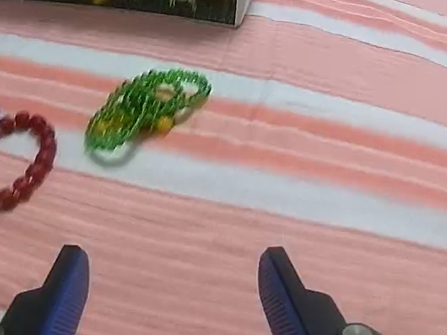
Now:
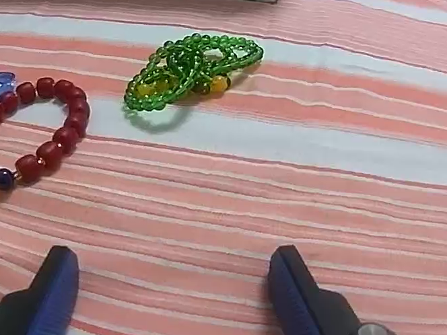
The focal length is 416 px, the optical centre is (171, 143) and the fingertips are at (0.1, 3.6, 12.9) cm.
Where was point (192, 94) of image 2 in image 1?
[141, 132]
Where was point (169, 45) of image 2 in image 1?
[126, 84]
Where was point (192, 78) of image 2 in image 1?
[142, 119]
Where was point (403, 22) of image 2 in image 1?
[358, 49]
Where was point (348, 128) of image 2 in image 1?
[269, 168]
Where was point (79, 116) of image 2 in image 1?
[48, 152]
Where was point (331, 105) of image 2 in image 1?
[260, 144]
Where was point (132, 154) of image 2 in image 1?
[87, 187]
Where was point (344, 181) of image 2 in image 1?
[252, 220]
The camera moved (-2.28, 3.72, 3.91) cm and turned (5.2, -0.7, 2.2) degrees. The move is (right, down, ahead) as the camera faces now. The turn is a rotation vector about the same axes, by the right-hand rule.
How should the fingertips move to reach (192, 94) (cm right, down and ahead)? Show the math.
In image 1: (141, 132)
Lens distortion: small
With the camera's turn undone = (141, 132) rotated by (-5.2, 0.7, -2.2) degrees = (146, 171)
Shift in y = 171 - 94 = 77 px
Pixels from centre = 171 - 143 = 28 px
Depth = (focal length * move down - pixels from centre * move ahead) / shift = (416 * 3.72 - 28 * 3.91) / 77 = (1547.52 - 109.48) / 77 = 1438.04 / 77 = 18.7 cm
Right of the camera = (x - centre x) * depth / focal length = (192 - 171) * 18.7 / 416 = 0.9 cm
Down from the camera = (y - centre y) * depth / focal length = (94 - 143) * 18.7 / 416 = -2.2 cm
From the fingertips = (right, down, depth) - fingertips = (0.9, -2.2, 18.7) - (0.1, 3.6, 12.9) = (0.8, -5.8, 5.8) cm
Between the fingers? no
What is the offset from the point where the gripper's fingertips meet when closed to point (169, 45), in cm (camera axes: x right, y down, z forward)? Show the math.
In image 1: (126, 84)
Lens distortion: small
With the camera's turn undone = (126, 84) rotated by (-5.2, 0.7, -2.2) degrees = (130, 124)
Shift in y = 124 - 45 = 79 px
Pixels from centre = 124 - 143 = -19 px
Depth = (focal length * move down - pixels from centre * move ahead) / shift = (416 * 3.72 - (-19) * 3.91) / 79 = (1547.52 - (-74.29)) / 79 = 1621.81 / 79 = 20.5 cm
Right of the camera = (x - centre x) * depth / focal length = (169 - 171) * 20.5 / 416 = -0.1 cm
Down from the camera = (y - centre y) * depth / focal length = (45 - 143) * 20.5 / 416 = -4.8 cm
From the fingertips = (right, down, depth) - fingertips = (-0.1, -4.8, 20.5) - (0.1, 3.6, 12.9) = (-0.2, -8.4, 7.6) cm
Between the fingers? no
